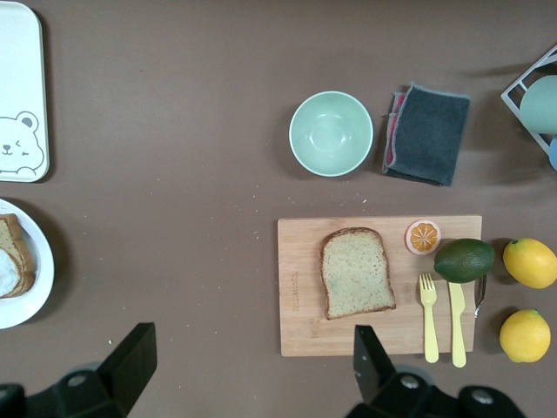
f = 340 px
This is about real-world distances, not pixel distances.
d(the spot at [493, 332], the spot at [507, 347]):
34 millimetres
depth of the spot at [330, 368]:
593 millimetres
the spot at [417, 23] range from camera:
510 millimetres
